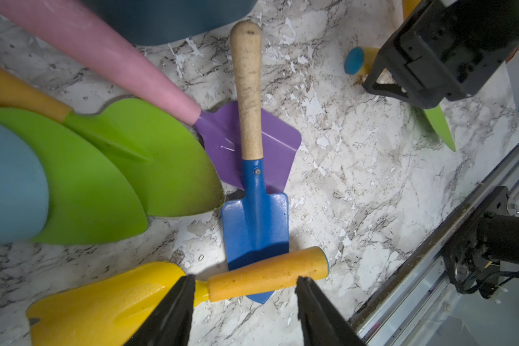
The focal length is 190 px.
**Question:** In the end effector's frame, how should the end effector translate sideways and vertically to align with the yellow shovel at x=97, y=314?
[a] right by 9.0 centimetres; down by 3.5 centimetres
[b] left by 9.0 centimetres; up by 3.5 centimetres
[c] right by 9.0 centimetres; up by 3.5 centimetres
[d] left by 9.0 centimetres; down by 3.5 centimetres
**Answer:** d

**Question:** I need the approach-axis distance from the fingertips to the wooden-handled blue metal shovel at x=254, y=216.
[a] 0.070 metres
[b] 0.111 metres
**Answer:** a

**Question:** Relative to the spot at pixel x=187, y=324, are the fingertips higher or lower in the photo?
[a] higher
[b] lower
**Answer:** a

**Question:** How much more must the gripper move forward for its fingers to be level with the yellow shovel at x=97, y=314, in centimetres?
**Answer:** 0.7 centimetres

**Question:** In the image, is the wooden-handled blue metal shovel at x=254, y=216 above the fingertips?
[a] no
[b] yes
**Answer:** b

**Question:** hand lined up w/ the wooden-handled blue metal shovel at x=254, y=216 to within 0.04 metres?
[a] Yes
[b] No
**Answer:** a

